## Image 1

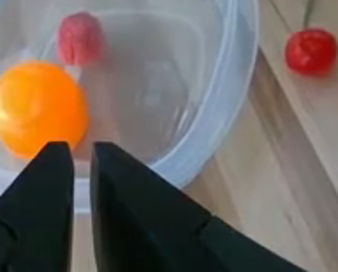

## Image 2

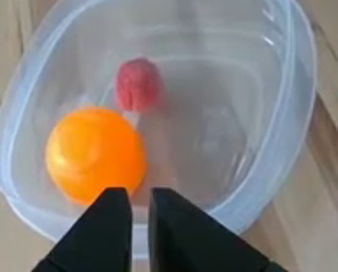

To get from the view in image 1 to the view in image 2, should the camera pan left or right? Left.
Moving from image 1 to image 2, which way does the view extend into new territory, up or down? Up.
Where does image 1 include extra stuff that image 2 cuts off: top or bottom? Bottom.
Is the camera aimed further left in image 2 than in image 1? Yes.
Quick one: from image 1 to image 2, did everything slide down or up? Down.
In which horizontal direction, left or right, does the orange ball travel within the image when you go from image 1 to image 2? Right.
